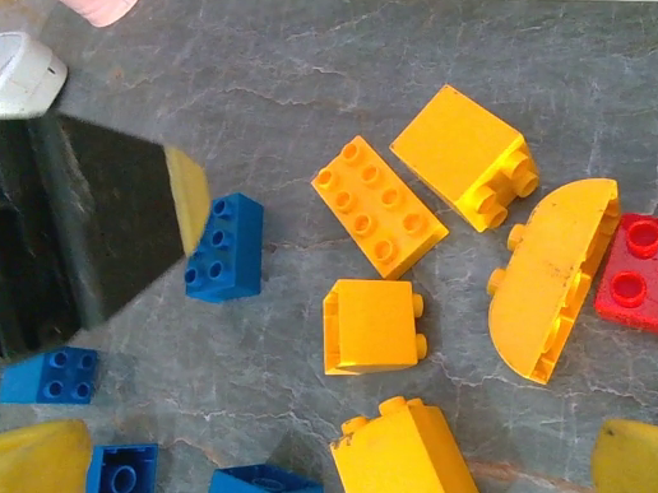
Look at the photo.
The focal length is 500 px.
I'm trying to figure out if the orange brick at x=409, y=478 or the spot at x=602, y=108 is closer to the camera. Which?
orange brick at x=409, y=478
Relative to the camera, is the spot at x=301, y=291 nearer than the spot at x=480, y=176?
no
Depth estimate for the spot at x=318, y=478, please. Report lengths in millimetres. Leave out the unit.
200
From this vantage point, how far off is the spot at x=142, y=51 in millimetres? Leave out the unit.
373
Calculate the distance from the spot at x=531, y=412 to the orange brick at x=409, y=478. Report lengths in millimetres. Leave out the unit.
49
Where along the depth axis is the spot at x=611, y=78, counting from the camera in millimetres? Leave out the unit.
185
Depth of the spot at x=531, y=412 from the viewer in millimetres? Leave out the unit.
166
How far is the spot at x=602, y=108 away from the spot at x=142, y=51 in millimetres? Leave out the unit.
320
